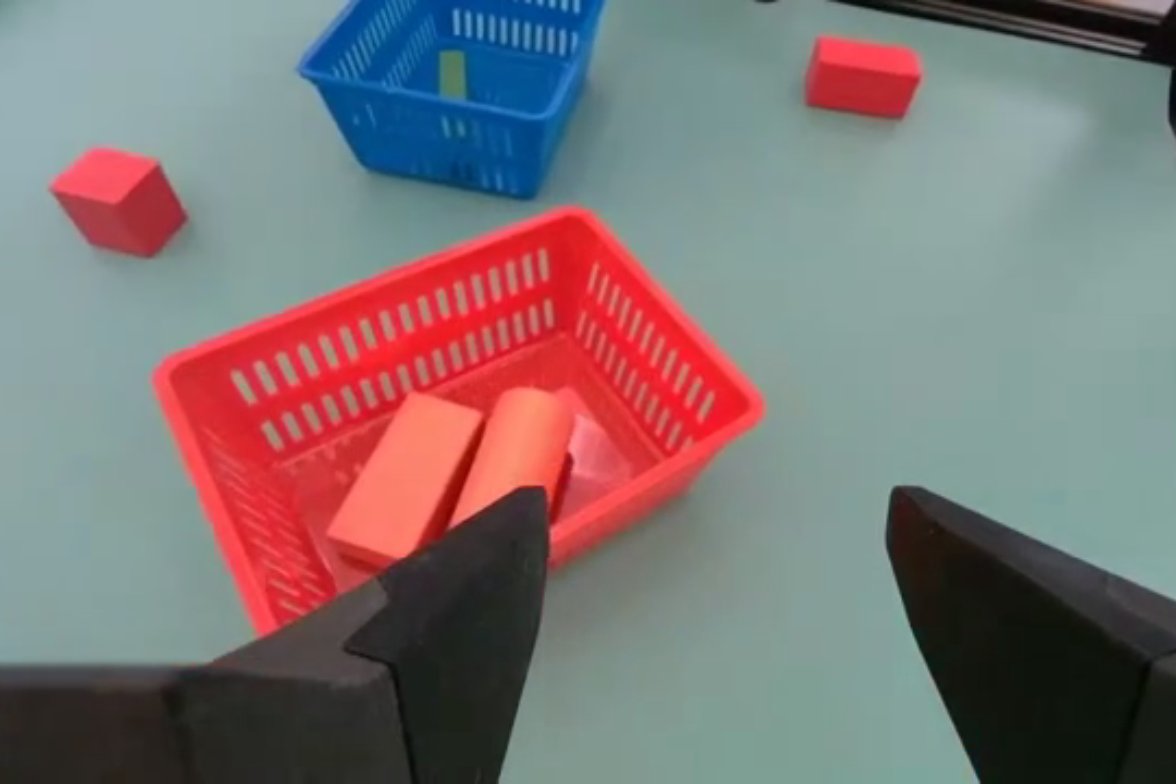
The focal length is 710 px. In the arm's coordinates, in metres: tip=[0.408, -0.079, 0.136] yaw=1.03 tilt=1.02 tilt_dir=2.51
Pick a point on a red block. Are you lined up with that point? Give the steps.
Red block: pixel (114, 192)
Where the gripper would land if it went straight down: (625, 733)
Gap right in the image ≈ -0.214 m
Gap up in the image ≈ 0.185 m
Image right, in the arm's axes = (cos(yaw), sin(yaw)) = (cos(1.03), sin(1.03)) = (0.515, 0.857)
Image up, in the arm's axes = (-sin(yaw), cos(yaw)) = (-0.857, 0.515)
Move = gap right × image right + gap up × image up = -0.214 × (0.515, 0.857) + 0.185 × (-0.857, 0.515) = (-0.269, -0.088) m
Goal = tip + move = (0.408, -0.079) + (-0.269, -0.088) = (0.139, -0.167) m
Length of the move = √((-0.269)² + (-0.088)²) = 0.283 m
Lined up (within 0.02 m)? 0.283 ≥ 0.02, so no
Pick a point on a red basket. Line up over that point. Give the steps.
Red basket: pixel (534, 308)
Where the gripper would land if it went straight down: (625, 733)
Gap right in the image ≈ -0.043 m
Gap up in the image ≈ 0.155 m
Image right, in the arm's axes = (cos(yaw), sin(yaw)) = (cos(1.03), sin(1.03)) = (0.515, 0.857)
Image up, in the arm's axes = (-sin(yaw), cos(yaw)) = (-0.857, 0.515)
Move = gap right × image right + gap up × image up = -0.043 × (0.515, 0.857) + 0.155 × (-0.857, 0.515) = (-0.155, 0.043) m
Goal = tip + move = (0.408, -0.079) + (-0.155, 0.043) = (0.253, -0.036) m
Length of the move = √((-0.155)² + 0.043²) = 0.161 m
Lined up to begin with (within 0.02 m)? 0.161 ≥ 0.02, so no
